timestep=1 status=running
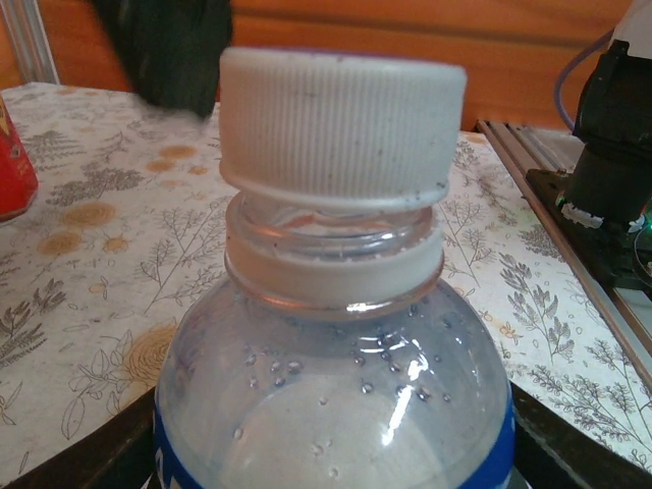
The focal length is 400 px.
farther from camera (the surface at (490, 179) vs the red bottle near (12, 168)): surface at (490, 179)
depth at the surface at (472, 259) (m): 0.309
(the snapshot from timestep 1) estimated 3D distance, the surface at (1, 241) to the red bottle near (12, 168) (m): 0.057
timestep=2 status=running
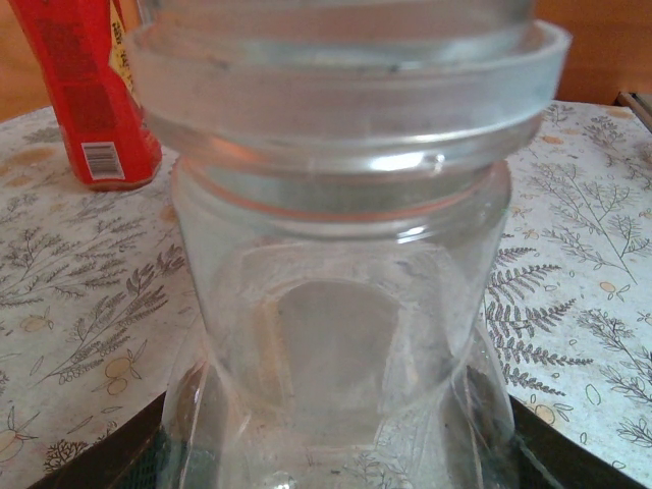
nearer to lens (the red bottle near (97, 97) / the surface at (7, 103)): red bottle near (97, 97)
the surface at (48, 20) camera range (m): 0.250
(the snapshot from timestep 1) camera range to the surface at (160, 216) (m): 0.325
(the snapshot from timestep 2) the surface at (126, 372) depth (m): 0.182
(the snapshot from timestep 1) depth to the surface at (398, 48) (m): 0.585
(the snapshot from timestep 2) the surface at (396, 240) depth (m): 0.245
